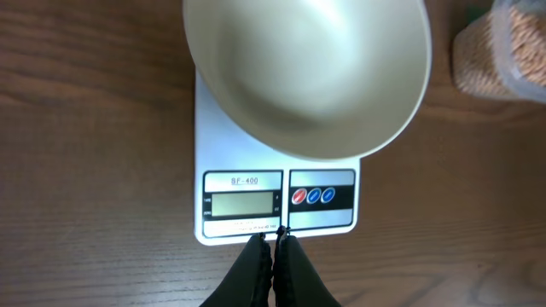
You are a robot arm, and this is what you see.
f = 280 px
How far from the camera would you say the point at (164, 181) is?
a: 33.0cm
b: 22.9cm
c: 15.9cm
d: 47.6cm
b
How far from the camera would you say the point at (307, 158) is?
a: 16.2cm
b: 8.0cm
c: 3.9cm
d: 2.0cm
a
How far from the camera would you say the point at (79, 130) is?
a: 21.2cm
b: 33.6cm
a
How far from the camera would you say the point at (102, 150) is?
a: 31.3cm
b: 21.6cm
b
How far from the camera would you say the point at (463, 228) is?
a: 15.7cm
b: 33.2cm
b
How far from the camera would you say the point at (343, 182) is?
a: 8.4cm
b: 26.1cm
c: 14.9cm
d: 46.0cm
b
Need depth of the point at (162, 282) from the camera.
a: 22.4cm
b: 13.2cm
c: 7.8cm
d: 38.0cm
a
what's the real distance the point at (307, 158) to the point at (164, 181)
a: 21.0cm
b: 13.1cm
b
